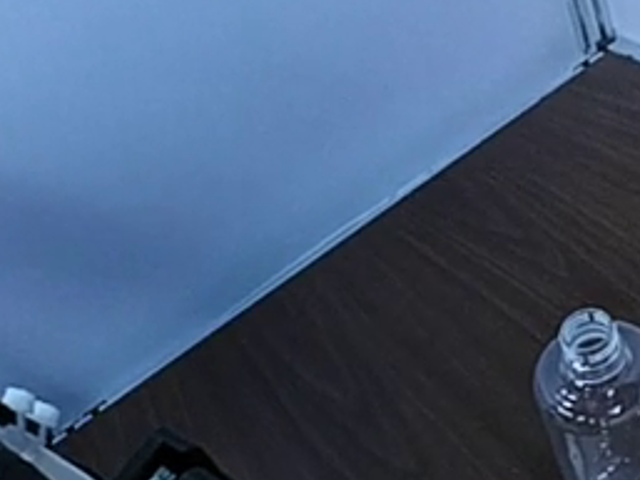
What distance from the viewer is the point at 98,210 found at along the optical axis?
0.70m

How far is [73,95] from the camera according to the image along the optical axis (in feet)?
2.15

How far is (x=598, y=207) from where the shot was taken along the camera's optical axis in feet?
2.19

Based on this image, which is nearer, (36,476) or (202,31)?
(36,476)

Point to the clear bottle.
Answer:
(611, 431)

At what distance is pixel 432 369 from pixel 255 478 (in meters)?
0.16

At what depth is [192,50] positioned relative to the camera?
0.69 meters

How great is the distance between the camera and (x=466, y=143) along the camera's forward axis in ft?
2.77

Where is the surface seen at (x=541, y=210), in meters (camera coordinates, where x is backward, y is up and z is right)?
(-0.697, 0.025, 0.187)

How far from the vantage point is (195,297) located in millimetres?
787

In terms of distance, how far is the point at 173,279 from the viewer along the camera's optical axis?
767 mm

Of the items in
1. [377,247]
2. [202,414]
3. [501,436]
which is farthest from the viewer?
[377,247]

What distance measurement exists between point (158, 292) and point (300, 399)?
0.19m

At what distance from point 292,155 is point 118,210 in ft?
0.55

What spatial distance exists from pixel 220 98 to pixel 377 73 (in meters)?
0.16

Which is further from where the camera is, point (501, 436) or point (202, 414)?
point (202, 414)

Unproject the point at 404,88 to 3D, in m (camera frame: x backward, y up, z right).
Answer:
(-0.798, 0.145, 0.081)

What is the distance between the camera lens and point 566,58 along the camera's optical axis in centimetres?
87.5
